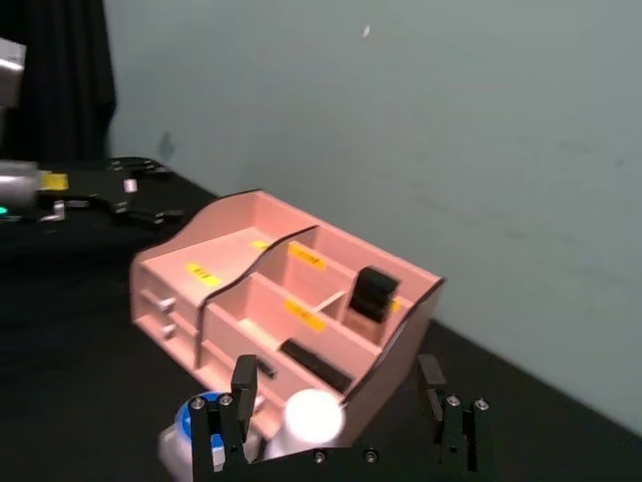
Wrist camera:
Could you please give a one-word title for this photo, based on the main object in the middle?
Organizer
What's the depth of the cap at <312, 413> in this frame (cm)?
22.3
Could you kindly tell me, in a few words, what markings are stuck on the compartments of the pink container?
Yellow labels with dark writing
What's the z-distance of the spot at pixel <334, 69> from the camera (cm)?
60.7
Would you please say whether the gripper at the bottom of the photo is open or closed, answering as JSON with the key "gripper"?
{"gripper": "open"}
